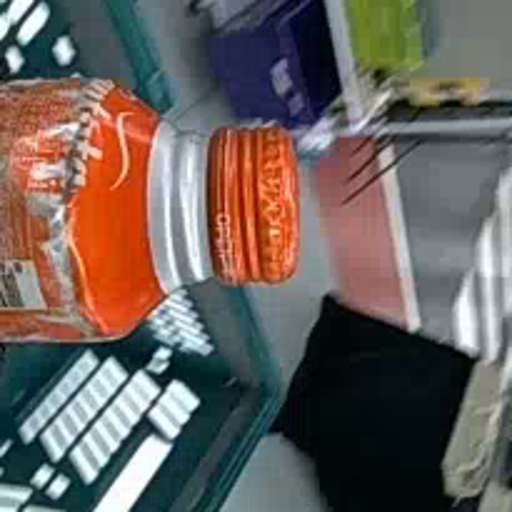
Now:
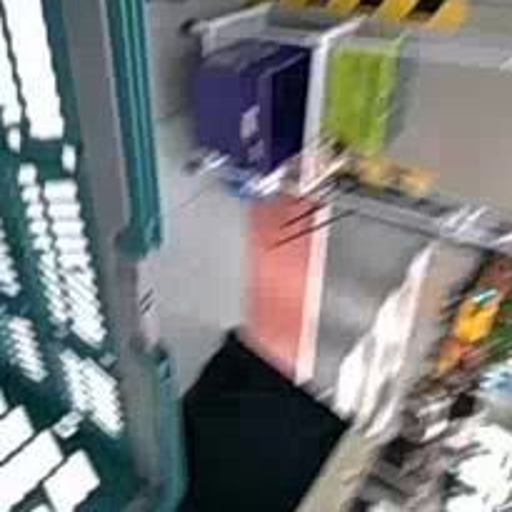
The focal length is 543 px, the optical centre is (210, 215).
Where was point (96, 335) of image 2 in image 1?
hidden
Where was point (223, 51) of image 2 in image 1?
[236, 17]
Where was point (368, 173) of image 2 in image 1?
[418, 95]
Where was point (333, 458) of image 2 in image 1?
[466, 398]
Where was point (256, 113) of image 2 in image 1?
[284, 67]
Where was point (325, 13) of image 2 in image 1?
out of view
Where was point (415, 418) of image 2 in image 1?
out of view
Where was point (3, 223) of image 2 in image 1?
hidden
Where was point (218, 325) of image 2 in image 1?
[309, 296]
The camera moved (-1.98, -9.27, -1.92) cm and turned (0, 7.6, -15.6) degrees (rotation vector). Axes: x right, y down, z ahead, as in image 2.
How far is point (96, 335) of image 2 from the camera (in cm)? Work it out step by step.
Same point in image 1: hidden, so can't triangulate
Depth ≈ 39.8 cm
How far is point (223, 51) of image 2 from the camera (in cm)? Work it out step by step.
Same point in image 1: (236, 17)
Lens distortion: small
Without the rotation = (236, 17) rotated by (0, -7.6, 15.6) degrees = (217, 22)
Parallax in y = 22 - 51 = -29 px
Pixels from centre = 22 - 215 = -193 px
Depth = (focal length · move down - pixels from centre · move ahead) / parallax = (543 · (-9.27) - (-193) · (-1.92)) / (-29) = (-5033.61 - 370.56) / (-29) = -5404.17 / (-29) = 186.4 cm
